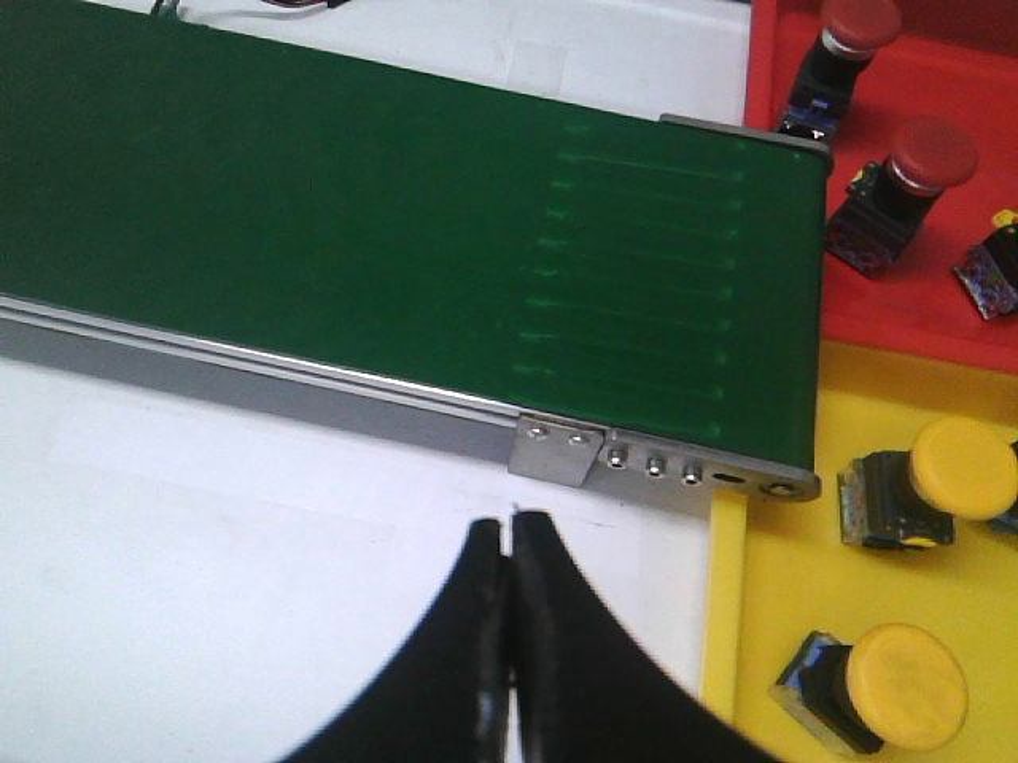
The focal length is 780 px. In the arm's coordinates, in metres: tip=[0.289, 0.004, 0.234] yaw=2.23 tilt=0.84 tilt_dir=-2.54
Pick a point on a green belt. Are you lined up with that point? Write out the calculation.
Green belt: pixel (368, 223)
Going straight down, the gripper lands at: (485, 701)
Error right in the picture ≈ -0.050 m
Error up in the picture ≈ 0.173 m
Picture right, in the arm's axes = (cos(yaw), sin(yaw)) = (cos(2.23), sin(2.23)) = (-0.612, 0.790)
Picture up, in the arm's axes = (-sin(yaw), cos(yaw)) = (-0.790, -0.612)
Move = error right · picture right + error up · picture up = -0.050 · (-0.612, 0.790) + 0.173 · (-0.790, -0.612) = (-0.106, -0.145) m
Target = tip + move = (0.289, 0.004) + (-0.106, -0.145) = (0.183, -0.141) m
Length of the move = √((-0.106)² + (-0.145)²) = 0.180 m
Lined up (within 0.02 m)? 0.180 ≥ 0.02, so no
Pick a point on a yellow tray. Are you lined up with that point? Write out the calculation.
Yellow tray: pixel (764, 604)
Going straight down, the gripper lands at: (485, 701)
Error right in the picture ≈ 0.117 m
Error up in the picture ≈ 0.037 m
Picture right, in the arm's axes = (cos(yaw), sin(yaw)) = (cos(2.23), sin(2.23)) = (-0.612, 0.790)
Picture up, in the arm's axes = (-sin(yaw), cos(yaw)) = (-0.790, -0.612)
Move = error right · picture right + error up · picture up = 0.117 · (-0.612, 0.790) + 0.037 · (-0.790, -0.612) = (-0.101, 0.070) m
Target = tip + move = (0.289, 0.004) + (-0.101, 0.070) = (0.188, 0.074) m
Length of the move = √((-0.101)² + 0.070²) = 0.123 m
Lined up (within 0.02 m)? 0.123 ≥ 0.02, so no
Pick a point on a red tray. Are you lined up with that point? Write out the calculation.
Red tray: pixel (780, 65)
Going straight down, the gripper lands at: (485, 701)
Error right in the picture ≈ 0.171 m
Error up in the picture ≈ 0.340 m
Picture right, in the arm's axes = (cos(yaw), sin(yaw)) = (cos(2.23), sin(2.23)) = (-0.612, 0.790)
Picture up, in the arm's axes = (-sin(yaw), cos(yaw)) = (-0.790, -0.612)
Move = error right · picture right + error up · picture up = 0.171 · (-0.612, 0.790) + 0.340 · (-0.790, -0.612) = (-0.373, -0.073) m
Target = tip + move = (0.289, 0.004) + (-0.373, -0.073) = (-0.084, -0.069) m
Length of the move = √((-0.373)² + (-0.073)²) = 0.380 m
Lined up (within 0.02 m)? 0.380 ≥ 0.02, so no
